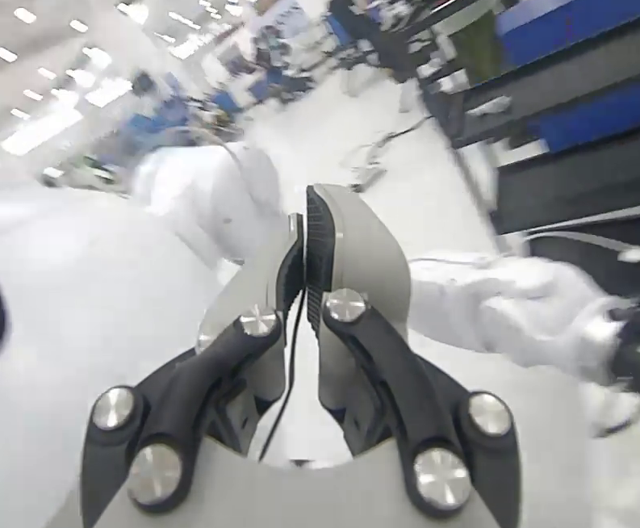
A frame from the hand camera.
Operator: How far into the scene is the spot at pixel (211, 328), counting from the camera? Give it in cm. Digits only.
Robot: 9.3
